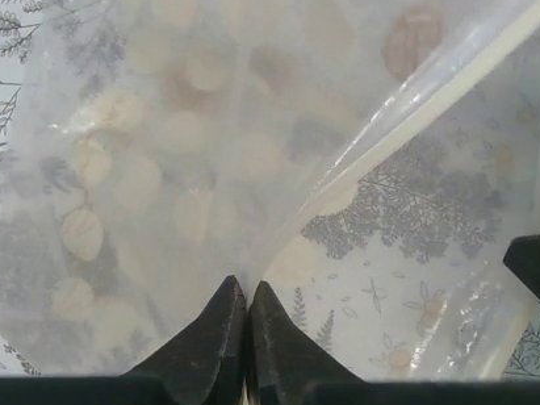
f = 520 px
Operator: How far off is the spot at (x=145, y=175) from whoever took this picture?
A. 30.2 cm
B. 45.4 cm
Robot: A.
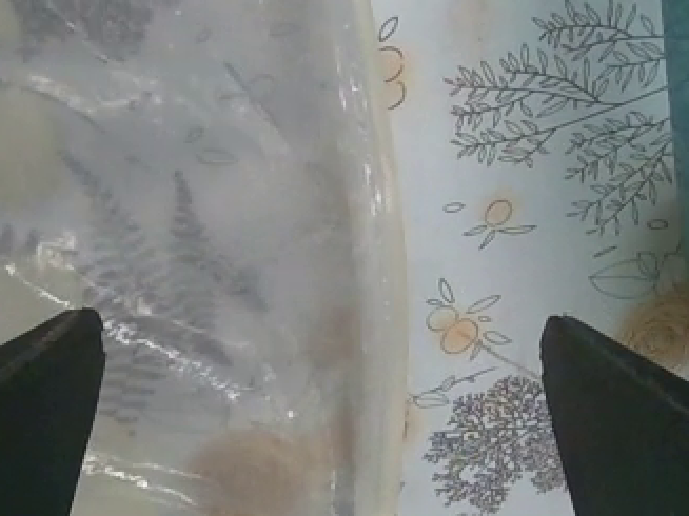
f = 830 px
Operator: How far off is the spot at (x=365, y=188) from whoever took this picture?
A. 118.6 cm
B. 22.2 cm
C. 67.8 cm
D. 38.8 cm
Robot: B.
